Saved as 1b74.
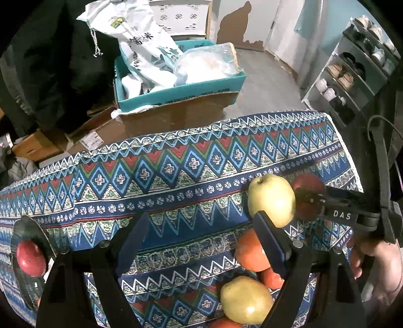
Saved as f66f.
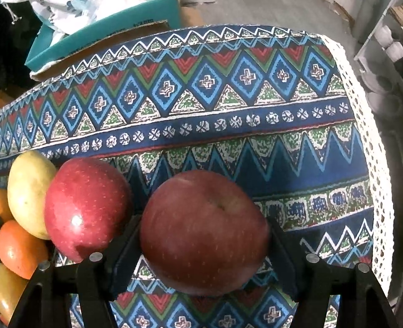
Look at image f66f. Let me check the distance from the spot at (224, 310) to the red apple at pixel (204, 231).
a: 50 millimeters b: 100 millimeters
b
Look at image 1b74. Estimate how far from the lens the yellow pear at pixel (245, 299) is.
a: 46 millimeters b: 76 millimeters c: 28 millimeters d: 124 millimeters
d
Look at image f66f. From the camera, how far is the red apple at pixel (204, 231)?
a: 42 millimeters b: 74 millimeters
b
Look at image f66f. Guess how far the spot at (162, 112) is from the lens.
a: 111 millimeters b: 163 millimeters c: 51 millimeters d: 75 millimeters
b
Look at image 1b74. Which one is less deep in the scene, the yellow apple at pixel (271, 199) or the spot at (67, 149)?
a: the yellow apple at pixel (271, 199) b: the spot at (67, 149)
a
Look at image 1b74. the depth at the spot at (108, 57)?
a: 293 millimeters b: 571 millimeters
a
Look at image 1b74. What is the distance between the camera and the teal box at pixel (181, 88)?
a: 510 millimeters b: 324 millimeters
b
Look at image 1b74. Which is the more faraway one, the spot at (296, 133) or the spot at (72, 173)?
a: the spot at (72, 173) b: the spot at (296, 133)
b
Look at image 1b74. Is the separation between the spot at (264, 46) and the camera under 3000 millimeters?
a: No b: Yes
b
